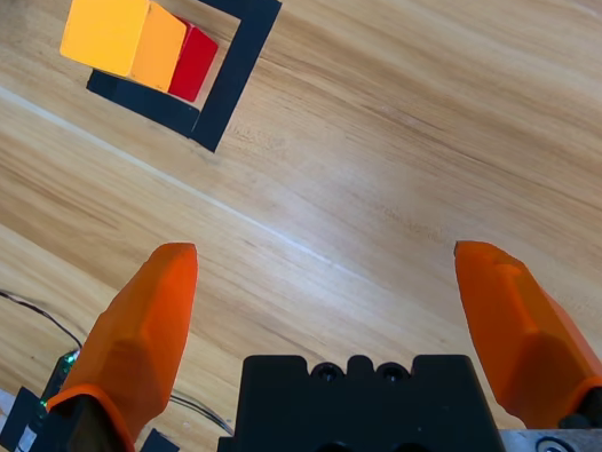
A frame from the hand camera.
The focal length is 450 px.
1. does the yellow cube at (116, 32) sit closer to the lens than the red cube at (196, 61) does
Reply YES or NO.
YES.
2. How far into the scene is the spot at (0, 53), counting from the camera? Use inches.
Around 12.5 inches.
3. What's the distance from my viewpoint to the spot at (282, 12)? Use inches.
Around 11.0 inches.
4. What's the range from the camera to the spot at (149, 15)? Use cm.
Around 21.3 centimeters.
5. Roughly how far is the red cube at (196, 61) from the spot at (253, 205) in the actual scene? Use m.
Around 0.095 meters.
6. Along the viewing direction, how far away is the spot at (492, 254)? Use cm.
Around 12.6 centimeters.
